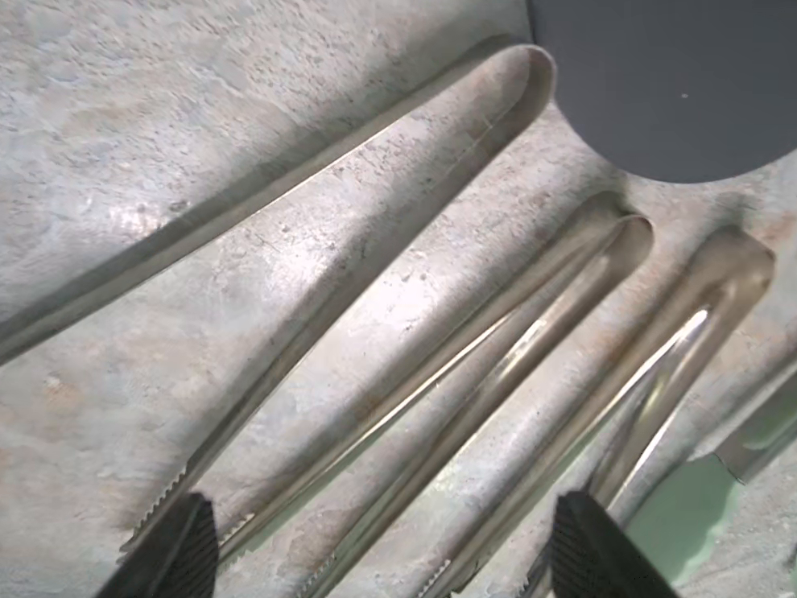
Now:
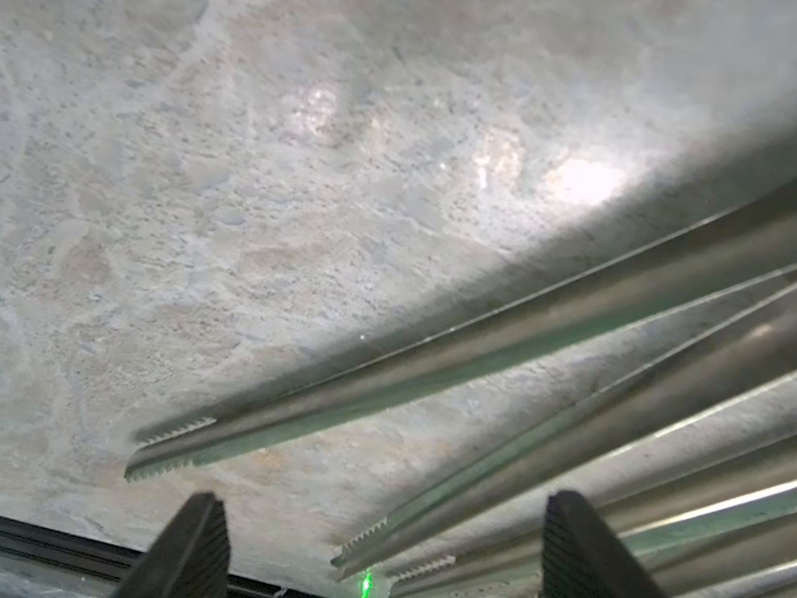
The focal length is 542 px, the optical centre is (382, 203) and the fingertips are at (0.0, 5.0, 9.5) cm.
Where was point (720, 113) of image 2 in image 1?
[415, 2]
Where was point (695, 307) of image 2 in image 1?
[422, 163]
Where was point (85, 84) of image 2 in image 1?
out of view
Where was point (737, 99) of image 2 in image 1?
out of view
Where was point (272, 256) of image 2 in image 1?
[98, 116]
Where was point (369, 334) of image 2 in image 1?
[181, 206]
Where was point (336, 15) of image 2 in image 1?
out of view
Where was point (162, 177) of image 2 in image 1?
[4, 27]
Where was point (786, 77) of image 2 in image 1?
out of view
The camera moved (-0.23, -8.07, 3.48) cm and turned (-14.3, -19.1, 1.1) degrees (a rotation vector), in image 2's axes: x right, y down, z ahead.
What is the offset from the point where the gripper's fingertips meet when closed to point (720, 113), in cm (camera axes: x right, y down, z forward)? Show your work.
In image 1: (415, 2)
Lens distortion: small
Without the rotation = (415, 2) rotated by (14.3, 19.1, -1.1) degrees = (622, -203)
Shift in y = -203 - 113 = -316 px
Pixels from centre = -203 - 203 = -406 px
Depth = (focal length * move down - pixels from centre * move ahead) / shift = (542 * (-8.07) - (-406) * 3.48) / (-316) = (-4373.94 - (-1412.88)) / (-316) = -2961.06 / (-316) = 9.4 cm
Right of the camera = (x - centre x) * depth / focal length = (720 - 382) * 9.4 / 542 = 5.9 cm
Down from the camera = (y - centre y) * depth / focal length = (113 - 203) * 9.4 / 542 = -1.6 cm
Offset = (right, down, depth) - fingertips = (5.9, -1.6, 9.4) - (0.0, 5.0, 9.5) = (5.9, -6.6, -0.1) cm
Between the fingers? no
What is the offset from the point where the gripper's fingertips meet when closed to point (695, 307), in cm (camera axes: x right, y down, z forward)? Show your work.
In image 1: (422, 163)
Lens distortion: small
Without the rotation = (422, 163) rotated by (14.3, 19.1, -1.1) degrees = (622, 7)
Shift in y = 7 - 307 = -300 px
Pixels from centre = 7 - 203 = -196 px
Depth = (focal length * move down - pixels from centre * move ahead) / shift = (542 * (-8.07) - (-196) * 3.48) / (-300) = (-4373.94 - (-682.08)) / (-300) = -3691.86 / (-300) = 12.3 cm
Right of the camera ~ 7.1 cm
Down from the camera ~ 2.2 cm
Offset = (right, down, depth) - fingertips = (7.1, 2.2, 12.3) - (0.0, 5.0, 9.5) = (7.1, -2.8, 2.8) cm
Between the fingers? no
